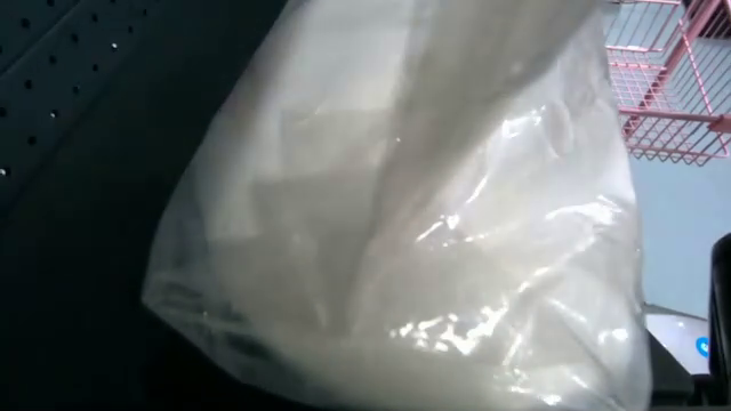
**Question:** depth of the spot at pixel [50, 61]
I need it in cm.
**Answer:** 26.5

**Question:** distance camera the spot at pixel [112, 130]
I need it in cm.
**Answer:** 27.7

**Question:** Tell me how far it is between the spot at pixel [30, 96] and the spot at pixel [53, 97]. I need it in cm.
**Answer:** 1.5

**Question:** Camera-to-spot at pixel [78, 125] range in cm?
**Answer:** 28.0

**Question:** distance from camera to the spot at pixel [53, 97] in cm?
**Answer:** 26.2

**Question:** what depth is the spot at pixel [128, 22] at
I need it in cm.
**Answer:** 31.5

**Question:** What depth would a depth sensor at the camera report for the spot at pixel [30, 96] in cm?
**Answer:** 24.8

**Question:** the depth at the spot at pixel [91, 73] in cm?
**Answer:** 28.8

